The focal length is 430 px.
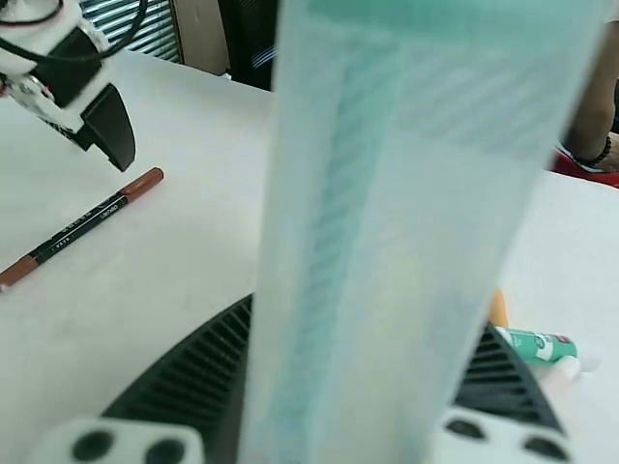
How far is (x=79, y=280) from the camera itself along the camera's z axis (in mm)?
272

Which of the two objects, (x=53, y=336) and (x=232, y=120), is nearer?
(x=53, y=336)

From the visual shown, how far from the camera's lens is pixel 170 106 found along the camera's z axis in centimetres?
42.4

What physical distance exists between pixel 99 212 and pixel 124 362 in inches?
4.62

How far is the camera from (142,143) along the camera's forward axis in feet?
1.239

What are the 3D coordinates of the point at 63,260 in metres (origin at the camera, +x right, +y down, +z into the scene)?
(-0.164, 0.018, 0.281)

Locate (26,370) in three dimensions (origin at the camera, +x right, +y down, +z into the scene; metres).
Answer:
(-0.154, 0.073, 0.229)

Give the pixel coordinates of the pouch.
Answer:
(406, 193)

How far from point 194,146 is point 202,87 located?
10.6 centimetres

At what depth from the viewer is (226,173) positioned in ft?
1.197

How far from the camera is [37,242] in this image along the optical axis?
0.947ft

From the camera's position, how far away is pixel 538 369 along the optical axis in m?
0.252

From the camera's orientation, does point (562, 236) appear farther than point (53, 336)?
Yes

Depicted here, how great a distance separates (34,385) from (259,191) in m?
0.197

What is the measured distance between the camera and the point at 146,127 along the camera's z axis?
396 millimetres

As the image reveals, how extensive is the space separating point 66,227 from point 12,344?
3.39 inches

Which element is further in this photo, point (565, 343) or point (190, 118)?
point (190, 118)

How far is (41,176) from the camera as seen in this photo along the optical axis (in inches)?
13.07
